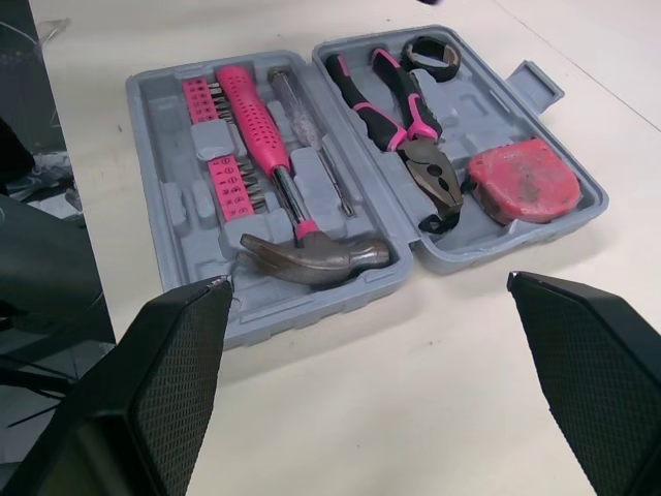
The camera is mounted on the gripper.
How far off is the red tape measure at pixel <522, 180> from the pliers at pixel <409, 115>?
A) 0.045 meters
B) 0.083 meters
B
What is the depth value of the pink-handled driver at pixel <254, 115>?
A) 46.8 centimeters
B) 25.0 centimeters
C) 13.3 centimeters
B
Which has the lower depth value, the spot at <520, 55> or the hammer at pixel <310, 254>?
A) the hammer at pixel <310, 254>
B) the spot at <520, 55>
A
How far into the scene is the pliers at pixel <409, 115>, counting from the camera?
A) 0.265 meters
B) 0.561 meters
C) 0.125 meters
A
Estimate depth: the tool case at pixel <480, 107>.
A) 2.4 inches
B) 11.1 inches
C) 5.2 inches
B
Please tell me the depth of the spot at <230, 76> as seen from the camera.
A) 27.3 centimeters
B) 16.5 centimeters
A
